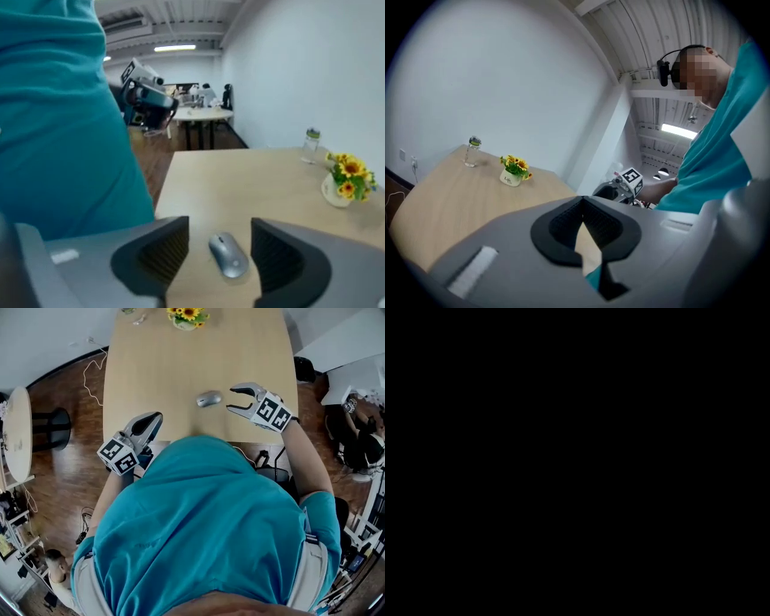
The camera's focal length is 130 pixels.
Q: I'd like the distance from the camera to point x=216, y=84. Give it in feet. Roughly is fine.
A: 14
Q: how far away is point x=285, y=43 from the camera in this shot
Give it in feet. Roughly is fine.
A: 3
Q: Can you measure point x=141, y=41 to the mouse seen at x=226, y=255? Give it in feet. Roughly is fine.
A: 17
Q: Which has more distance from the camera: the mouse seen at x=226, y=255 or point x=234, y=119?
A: point x=234, y=119
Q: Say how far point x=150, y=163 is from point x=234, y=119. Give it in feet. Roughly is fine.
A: 7
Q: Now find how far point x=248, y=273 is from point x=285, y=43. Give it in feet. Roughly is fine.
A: 6
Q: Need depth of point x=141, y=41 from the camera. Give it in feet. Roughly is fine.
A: 11
